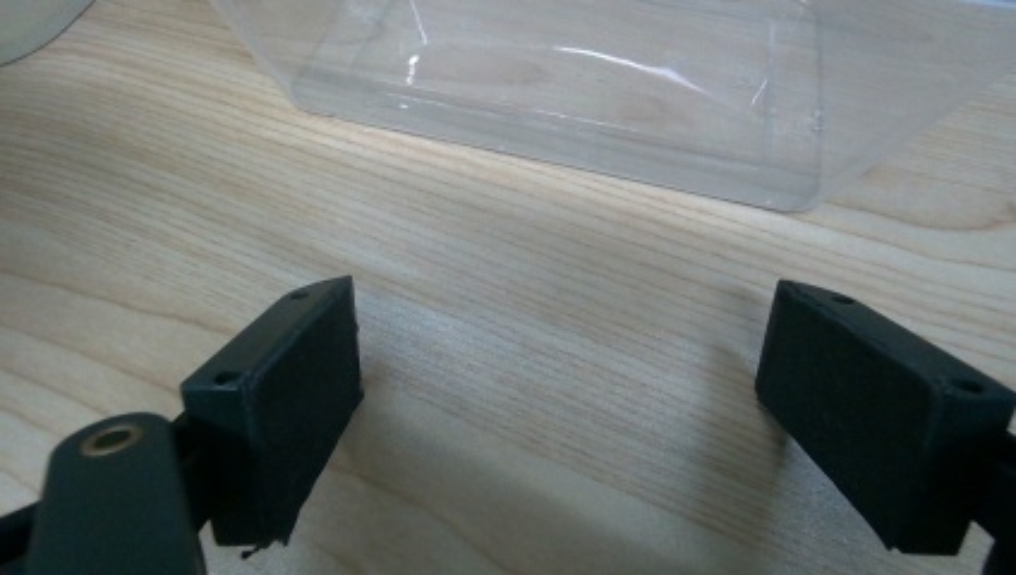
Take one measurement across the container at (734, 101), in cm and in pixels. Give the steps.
Actual size: about 17.2 cm
Edge pixels: (300, 105), (952, 105)
Size in the image = 952 - 300 = 652 px
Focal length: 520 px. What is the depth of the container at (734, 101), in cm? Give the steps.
Depth = focal length * actual size / size in the image = 520 * 17.2 / 652 = 13.7 cm
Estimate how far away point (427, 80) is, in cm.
14.2
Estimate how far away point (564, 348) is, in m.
0.106
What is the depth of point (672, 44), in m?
0.148
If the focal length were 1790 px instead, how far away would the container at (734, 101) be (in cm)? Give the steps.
Depth = focal length * actual size / size in the image = 1790 * 17.2 / 652 = 47.2 cm
